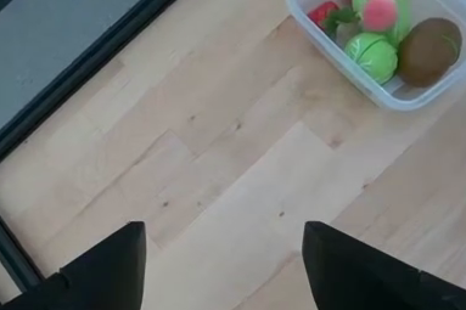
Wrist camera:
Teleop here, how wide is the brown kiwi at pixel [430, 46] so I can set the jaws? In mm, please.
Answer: around 46mm
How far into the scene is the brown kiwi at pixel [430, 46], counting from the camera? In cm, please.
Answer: around 35cm
